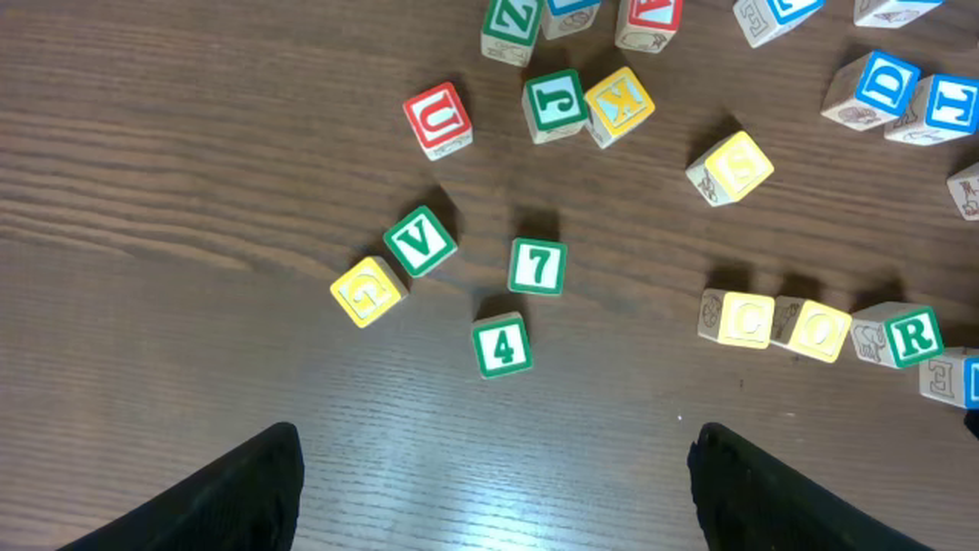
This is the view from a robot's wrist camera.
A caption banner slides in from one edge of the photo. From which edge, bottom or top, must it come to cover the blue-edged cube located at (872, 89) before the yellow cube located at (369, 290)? Top
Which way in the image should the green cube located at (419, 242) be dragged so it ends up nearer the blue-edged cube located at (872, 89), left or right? Right
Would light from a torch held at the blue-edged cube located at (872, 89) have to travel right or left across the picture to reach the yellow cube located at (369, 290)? Left
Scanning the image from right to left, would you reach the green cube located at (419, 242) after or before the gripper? After
